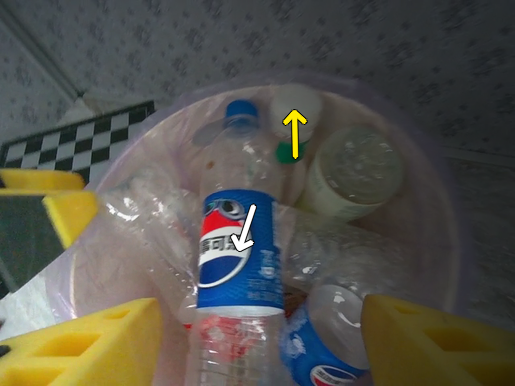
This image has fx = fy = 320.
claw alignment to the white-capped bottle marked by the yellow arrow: Right by 2.7 centimeters, up by 2.4 centimeters
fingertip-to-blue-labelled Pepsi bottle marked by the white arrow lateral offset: Left by 1.3 centimeters
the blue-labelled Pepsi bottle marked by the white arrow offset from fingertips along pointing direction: 9.2 centimeters
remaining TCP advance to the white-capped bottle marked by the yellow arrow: 17.8 centimeters
